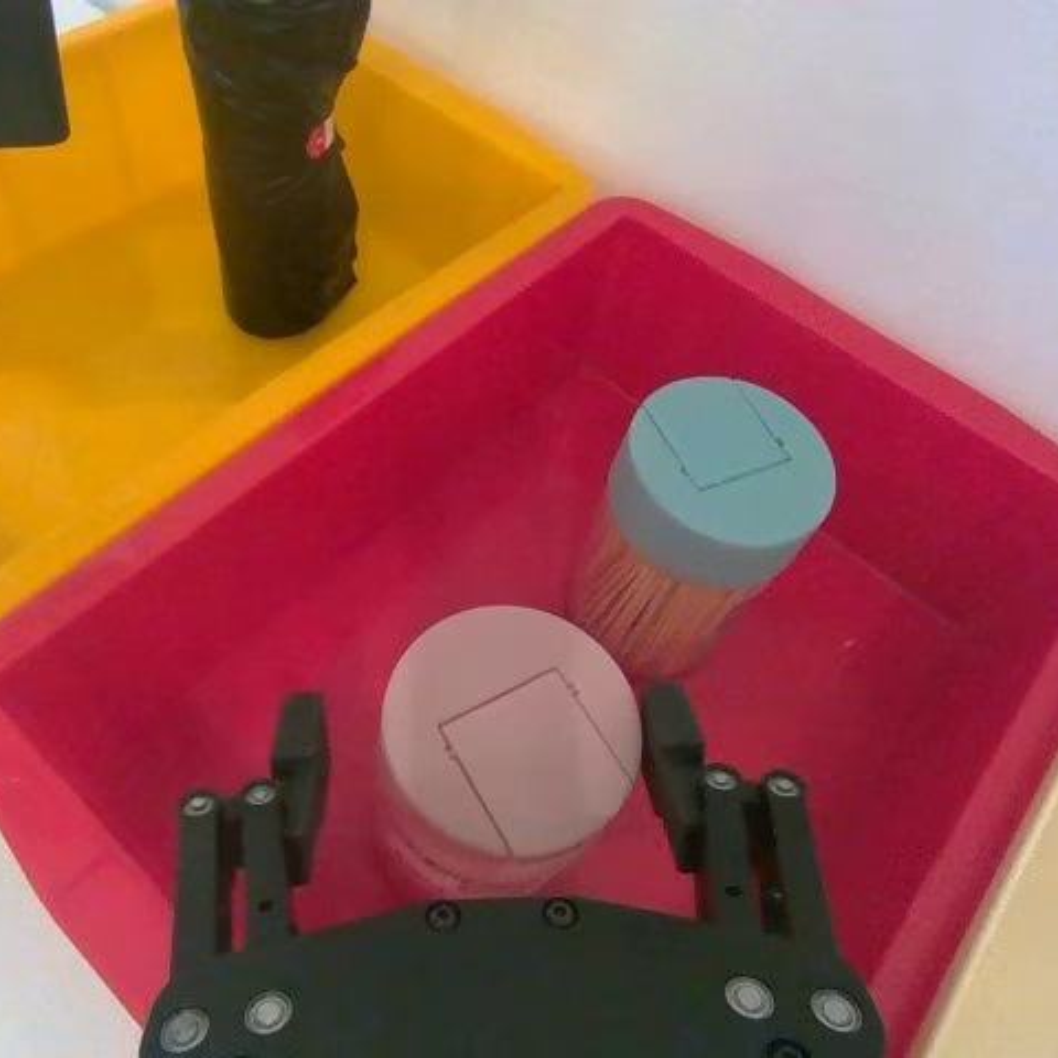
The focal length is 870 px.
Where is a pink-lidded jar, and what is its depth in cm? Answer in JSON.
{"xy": [510, 748], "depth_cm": 15.4}
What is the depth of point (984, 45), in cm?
21.7
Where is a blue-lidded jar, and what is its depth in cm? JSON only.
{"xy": [719, 499], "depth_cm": 19.0}
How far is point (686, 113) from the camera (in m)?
0.28
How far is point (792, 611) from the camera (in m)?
0.27
